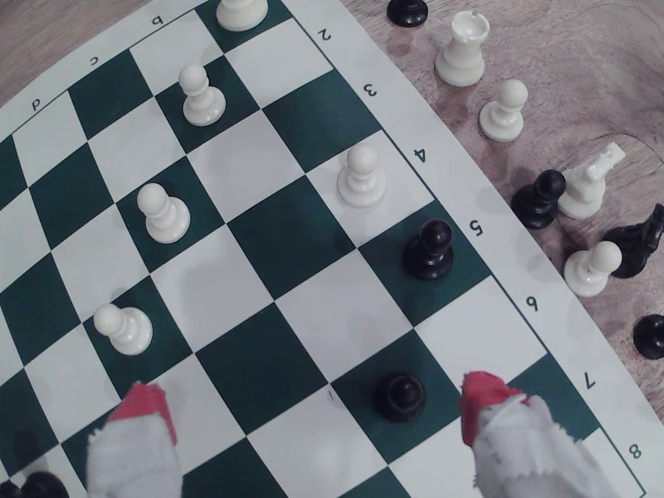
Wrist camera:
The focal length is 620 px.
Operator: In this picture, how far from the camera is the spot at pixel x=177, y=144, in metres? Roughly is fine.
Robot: 0.25 m
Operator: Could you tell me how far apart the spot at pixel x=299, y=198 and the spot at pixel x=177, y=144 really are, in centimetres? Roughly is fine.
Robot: 6 cm
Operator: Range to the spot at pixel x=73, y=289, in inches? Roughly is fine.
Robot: 9 in
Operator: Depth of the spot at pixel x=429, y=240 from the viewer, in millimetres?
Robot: 206 mm
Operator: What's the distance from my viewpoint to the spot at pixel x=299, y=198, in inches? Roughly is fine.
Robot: 9 in
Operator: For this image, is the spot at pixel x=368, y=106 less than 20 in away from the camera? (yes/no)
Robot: Yes
